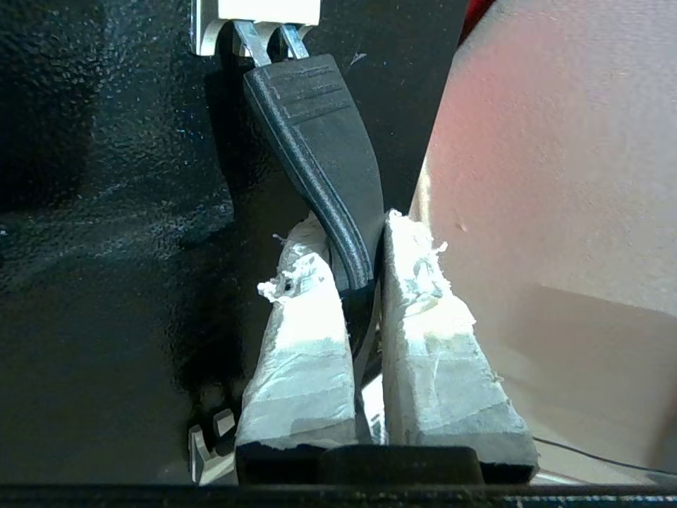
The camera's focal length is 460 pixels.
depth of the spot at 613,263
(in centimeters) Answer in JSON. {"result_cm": 31.6}
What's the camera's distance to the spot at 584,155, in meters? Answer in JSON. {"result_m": 0.296}
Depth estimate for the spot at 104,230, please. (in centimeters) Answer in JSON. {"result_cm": 9.4}
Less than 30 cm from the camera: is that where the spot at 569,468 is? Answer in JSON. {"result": false}
